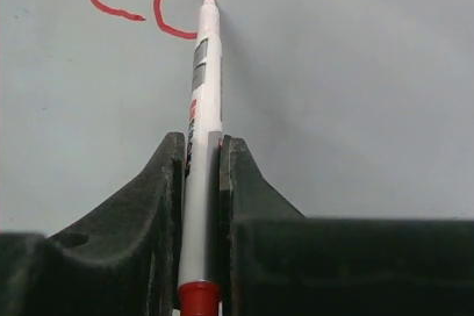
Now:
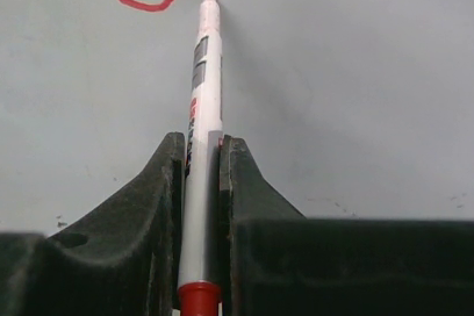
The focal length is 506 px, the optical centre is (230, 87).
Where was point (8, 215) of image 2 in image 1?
[29, 227]
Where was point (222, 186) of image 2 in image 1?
on the gripper
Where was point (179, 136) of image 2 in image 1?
on the gripper
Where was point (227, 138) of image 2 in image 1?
on the gripper
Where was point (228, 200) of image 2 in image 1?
on the gripper
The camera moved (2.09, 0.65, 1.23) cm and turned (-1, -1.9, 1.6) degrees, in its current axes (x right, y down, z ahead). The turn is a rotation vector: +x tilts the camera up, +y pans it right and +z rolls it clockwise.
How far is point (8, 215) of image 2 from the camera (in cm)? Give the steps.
In image 1: (29, 227)
Lens distortion: small
With the camera's turn undone = (29, 227) rotated by (1, 1.9, -1.6) degrees = (53, 221)
Disparity in x = 53 - 8 = 45 px
Pixels from centre = 53 - 230 = -177 px
Depth = (focal length · move right - pixels from centre · move ahead) / disparity = (506 · 2.09 - (-177) · 1.23) / 45 = (1057.54 - (-217.71)) / 45 = 1275.25 / 45 = 28.3 cm
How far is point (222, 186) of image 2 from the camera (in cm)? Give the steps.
In image 1: it moves with the camera, so can't triangulate
Depth by eye ≈ 12.2 cm
